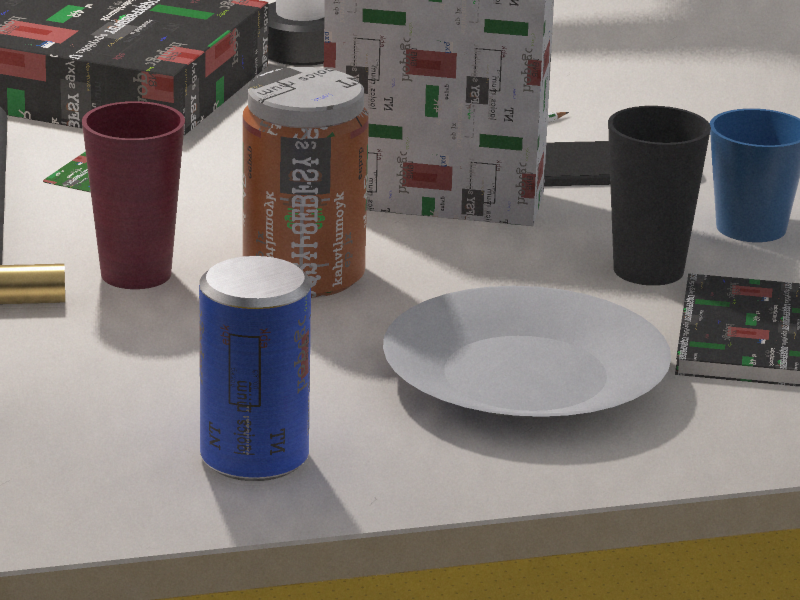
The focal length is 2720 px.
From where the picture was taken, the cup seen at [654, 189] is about 6.1 ft away.
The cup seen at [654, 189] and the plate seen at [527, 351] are 0.5 ft apart.
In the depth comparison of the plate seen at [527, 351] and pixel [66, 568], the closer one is pixel [66, 568].
